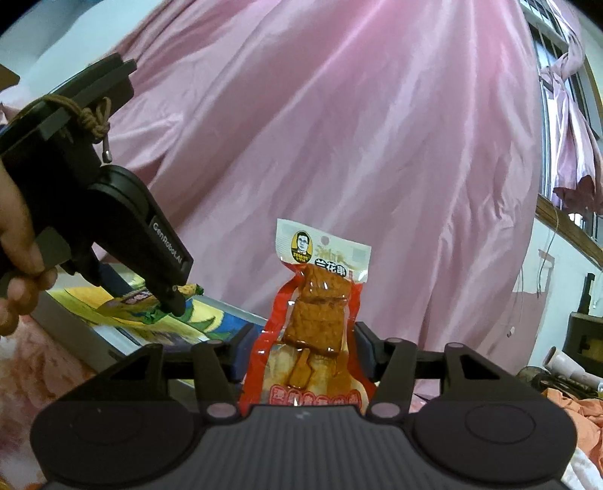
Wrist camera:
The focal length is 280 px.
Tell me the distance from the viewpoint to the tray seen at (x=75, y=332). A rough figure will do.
Around 15 centimeters.
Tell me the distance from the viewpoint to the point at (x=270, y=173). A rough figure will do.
Around 49 centimeters.
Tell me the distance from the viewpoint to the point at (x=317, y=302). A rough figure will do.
Around 15 centimeters.
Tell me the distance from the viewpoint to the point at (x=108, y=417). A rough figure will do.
Around 4 centimeters.
